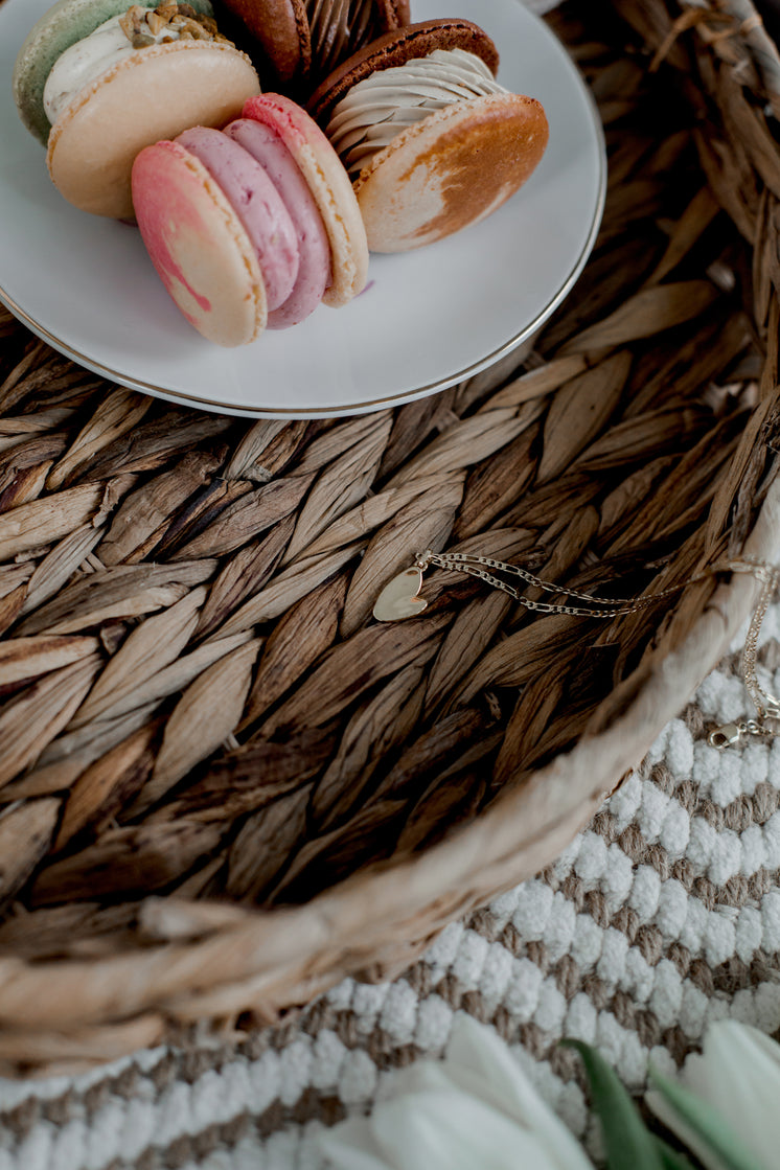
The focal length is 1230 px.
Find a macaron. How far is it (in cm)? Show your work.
Pixel: (252, 223)
Edges: (188, 129), (310, 312)
Span in pixels = √((310 − 188)² + (312 − 129)²) = 220 px
True span ≈ 4.4 cm
Distance from the camera = focal length × true span / span in pixels = 1230 × 4.4 / 220 = 24.6 cm
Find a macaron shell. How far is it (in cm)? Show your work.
Pixel: (143, 116)
Edges: (54, 182), (238, 50)
Span in pixels = √((238 − 54)² + (182 − 50)²) = 226 px
True span ≈ 4.6 cm
Distance from the camera = focal length × true span / span in pixels = 1230 × 4.6 / 226 = 25.0 cm
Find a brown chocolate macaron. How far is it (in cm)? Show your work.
Pixel: (430, 131)
Edges: (408, 26), (448, 234)
Span in pixels = √((448 − 408)² + (234 − 26)²) = 212 px
True span ≈ 4.6 cm
Distance from the camera = focal length × true span / span in pixels = 1230 × 4.6 / 212 = 26.7 cm
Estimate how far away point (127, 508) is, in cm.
27.3
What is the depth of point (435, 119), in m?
0.256
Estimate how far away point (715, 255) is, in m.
0.334
